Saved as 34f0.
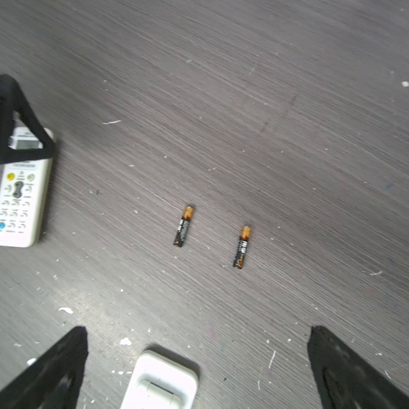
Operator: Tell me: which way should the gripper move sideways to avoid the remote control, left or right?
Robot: right
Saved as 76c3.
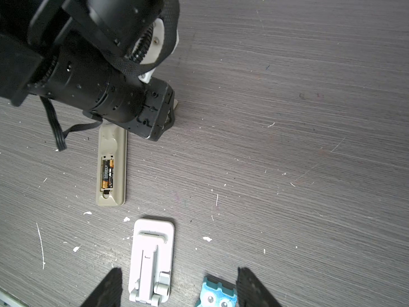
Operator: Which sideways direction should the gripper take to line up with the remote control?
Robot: left
